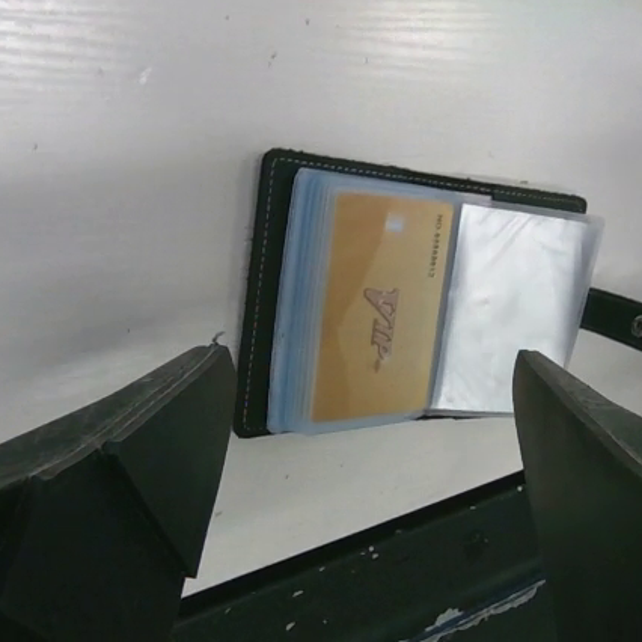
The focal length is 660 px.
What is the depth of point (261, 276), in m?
0.229
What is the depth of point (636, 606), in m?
0.073
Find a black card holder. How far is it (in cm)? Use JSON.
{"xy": [282, 160], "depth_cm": 22.5}
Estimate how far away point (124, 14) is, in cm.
19.5
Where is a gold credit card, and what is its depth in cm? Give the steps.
Position in the image: (389, 235)
Edges: (370, 415), (395, 198)
Size in the image = sqrt((395 - 370)^2 + (415 - 198)^2) = 218 px
Physical size: about 8.5 cm
Depth = focal length * physical size / size in the image = 660 * 8.5 / 218 = 25.7 cm
